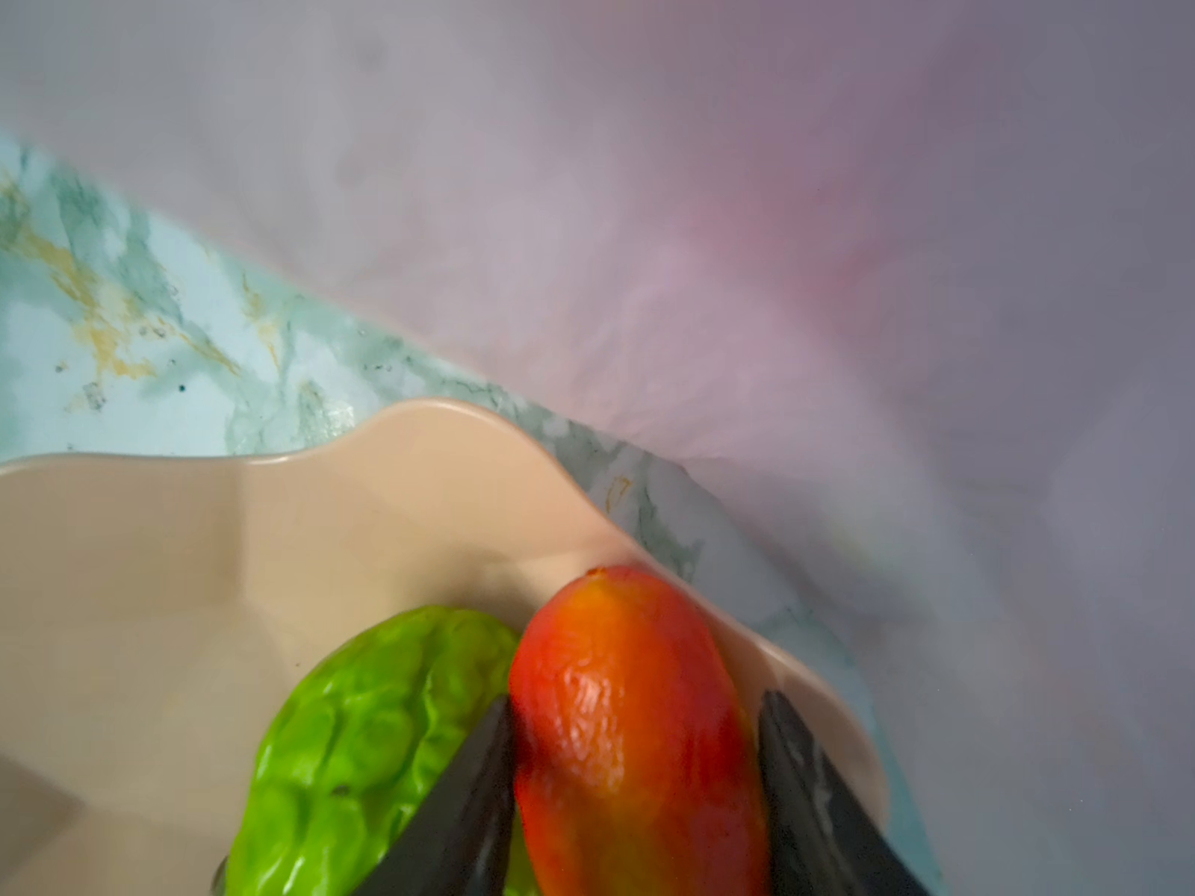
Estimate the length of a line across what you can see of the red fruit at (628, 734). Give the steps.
True size ≈ 3.9 cm
Endpoints: (519, 741), (749, 728)
Size in pixels = sqrt((749 - 519)^2 + (741 - 728)^2) = 230 px
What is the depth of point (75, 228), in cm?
16.9
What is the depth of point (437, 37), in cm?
16.1
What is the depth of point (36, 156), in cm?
17.0
